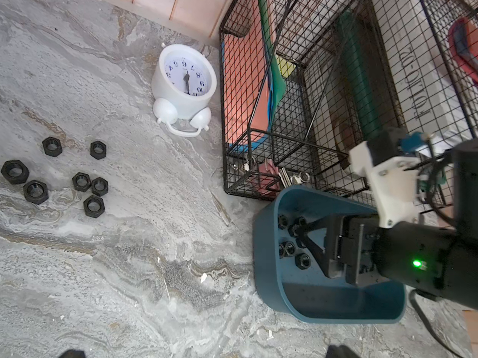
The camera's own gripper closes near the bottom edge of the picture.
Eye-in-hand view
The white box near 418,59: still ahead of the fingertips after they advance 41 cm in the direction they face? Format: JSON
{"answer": false}
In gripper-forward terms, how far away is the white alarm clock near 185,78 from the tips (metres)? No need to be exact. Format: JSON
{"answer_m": 0.33}
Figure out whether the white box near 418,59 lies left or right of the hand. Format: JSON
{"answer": "right"}
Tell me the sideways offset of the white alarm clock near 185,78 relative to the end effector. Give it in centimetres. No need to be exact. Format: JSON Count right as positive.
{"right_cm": -3}
